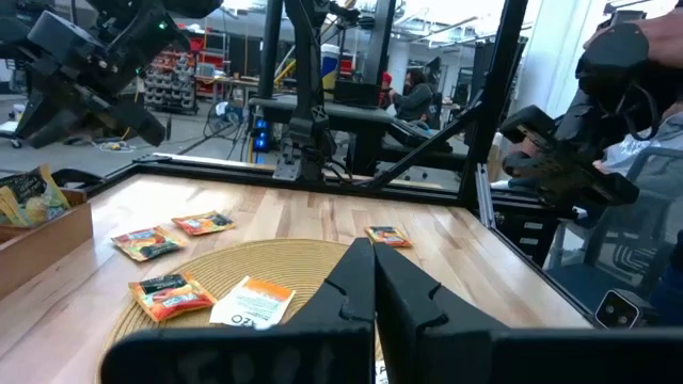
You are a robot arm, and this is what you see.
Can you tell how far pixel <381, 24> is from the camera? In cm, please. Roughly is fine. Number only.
130

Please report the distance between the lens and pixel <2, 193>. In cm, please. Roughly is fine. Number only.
39

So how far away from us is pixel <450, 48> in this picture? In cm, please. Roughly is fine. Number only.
384

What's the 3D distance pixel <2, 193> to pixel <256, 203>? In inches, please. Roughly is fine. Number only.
15

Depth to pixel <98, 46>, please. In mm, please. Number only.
357

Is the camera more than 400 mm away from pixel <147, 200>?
Yes.

